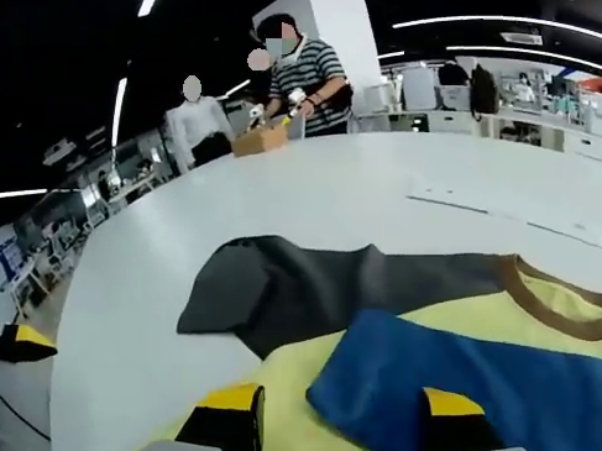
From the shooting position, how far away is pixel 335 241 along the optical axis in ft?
0.936

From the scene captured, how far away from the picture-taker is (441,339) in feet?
0.441

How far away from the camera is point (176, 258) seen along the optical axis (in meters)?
0.370

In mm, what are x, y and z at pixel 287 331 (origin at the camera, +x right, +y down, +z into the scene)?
(-11, 78, 182)

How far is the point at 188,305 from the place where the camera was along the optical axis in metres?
0.248

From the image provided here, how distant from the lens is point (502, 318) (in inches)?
5.14

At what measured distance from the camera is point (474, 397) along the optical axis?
0.093 m

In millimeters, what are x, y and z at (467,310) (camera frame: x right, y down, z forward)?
(116, 57, 148)

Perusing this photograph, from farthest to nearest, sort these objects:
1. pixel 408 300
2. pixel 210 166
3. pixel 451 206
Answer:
pixel 210 166 > pixel 451 206 > pixel 408 300

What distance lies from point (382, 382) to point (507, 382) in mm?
75

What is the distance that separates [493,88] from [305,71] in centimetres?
142.7

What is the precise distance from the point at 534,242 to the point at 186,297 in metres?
0.383

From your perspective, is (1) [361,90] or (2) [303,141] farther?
(1) [361,90]

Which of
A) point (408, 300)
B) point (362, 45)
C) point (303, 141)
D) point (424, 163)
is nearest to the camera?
point (408, 300)

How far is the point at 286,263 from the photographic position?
25.6 cm

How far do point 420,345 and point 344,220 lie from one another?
20.7 cm

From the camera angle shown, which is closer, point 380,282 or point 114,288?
point 380,282

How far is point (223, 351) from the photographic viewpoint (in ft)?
0.600

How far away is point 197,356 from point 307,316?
9.9 centimetres

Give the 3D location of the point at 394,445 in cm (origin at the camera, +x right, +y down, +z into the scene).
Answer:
(4.3, 10.5, 8.7)

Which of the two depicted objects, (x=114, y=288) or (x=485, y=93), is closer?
(x=114, y=288)

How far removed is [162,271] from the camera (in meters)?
0.346

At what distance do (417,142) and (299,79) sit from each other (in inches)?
38.11
